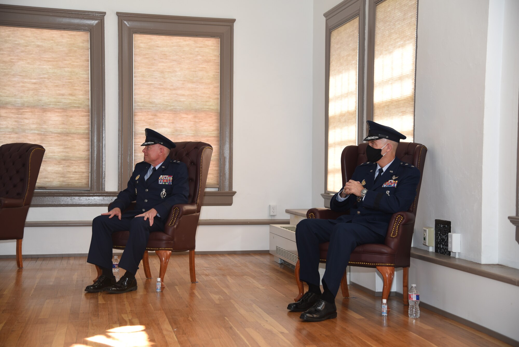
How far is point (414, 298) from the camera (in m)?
3.180
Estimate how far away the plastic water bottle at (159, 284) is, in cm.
381.4
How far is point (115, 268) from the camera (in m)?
4.334
